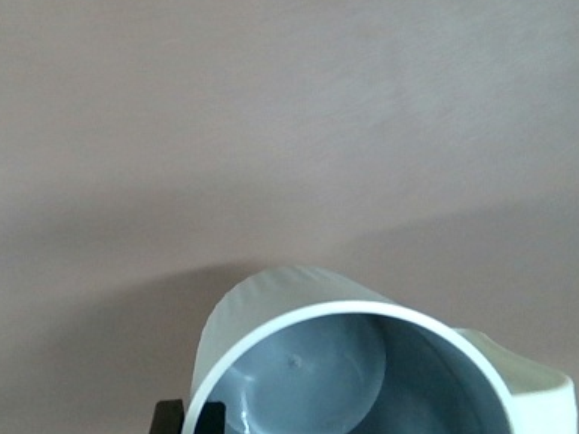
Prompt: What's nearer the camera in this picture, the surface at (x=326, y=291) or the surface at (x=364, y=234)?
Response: The surface at (x=326, y=291) is in front.

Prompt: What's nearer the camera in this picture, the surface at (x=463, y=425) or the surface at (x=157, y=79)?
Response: The surface at (x=463, y=425) is in front.

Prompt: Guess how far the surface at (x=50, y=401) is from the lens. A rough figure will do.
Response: Looks like 11 inches.

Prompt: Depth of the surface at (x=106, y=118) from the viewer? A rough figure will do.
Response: Roughly 11 inches.

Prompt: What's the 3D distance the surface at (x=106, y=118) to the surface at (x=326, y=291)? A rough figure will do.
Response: Estimated: 7 inches.

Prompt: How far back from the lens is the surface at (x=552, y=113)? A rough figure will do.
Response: Depth: 12 inches.

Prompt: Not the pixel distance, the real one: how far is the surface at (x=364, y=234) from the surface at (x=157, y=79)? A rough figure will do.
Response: Approximately 5 inches.

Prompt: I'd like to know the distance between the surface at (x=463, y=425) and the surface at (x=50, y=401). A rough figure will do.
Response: Just about 9 inches.

